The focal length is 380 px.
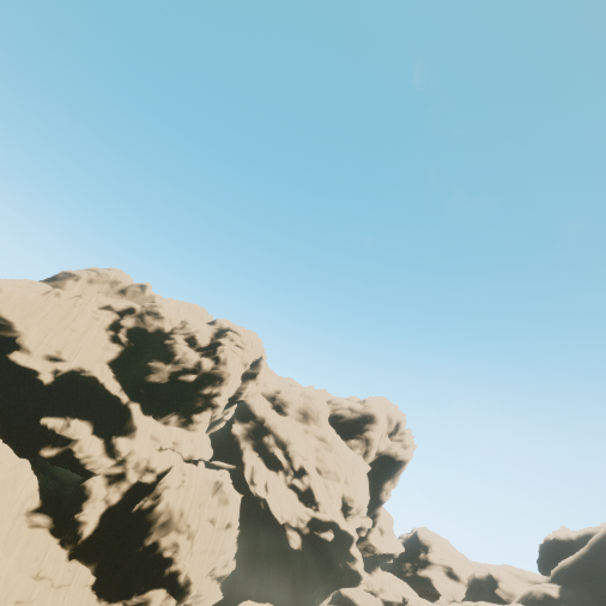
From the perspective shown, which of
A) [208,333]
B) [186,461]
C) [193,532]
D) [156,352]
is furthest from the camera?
[208,333]

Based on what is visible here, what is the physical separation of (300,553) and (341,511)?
12.3 m

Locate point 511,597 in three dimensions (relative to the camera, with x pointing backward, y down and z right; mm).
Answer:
(-73488, 56254, 39788)

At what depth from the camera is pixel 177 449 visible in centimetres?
4642

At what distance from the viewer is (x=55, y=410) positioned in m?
43.5

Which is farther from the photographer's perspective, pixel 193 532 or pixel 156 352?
pixel 156 352

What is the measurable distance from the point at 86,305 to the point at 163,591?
37.1 meters

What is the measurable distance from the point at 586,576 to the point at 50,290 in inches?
4059

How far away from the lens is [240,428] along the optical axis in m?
71.3

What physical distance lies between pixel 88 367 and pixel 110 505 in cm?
1641

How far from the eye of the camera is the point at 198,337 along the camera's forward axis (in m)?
55.5

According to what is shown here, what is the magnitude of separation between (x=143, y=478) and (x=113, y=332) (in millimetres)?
21731

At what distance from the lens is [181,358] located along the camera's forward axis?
51527mm

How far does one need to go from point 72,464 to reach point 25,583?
39.6 ft

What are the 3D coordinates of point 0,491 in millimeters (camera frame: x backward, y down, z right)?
(-33179, 16550, -26407)

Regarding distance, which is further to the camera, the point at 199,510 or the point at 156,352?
the point at 156,352

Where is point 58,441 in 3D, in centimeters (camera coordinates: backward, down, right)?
(-4149, 1518, -2671)

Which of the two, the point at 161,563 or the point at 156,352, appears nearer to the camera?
the point at 161,563

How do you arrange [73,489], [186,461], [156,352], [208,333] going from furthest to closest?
[208,333]
[156,352]
[186,461]
[73,489]

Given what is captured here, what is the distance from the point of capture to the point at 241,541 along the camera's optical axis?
176ft

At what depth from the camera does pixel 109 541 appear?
126 feet

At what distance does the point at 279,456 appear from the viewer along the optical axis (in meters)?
64.9

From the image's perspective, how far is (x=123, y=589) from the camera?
1551 inches
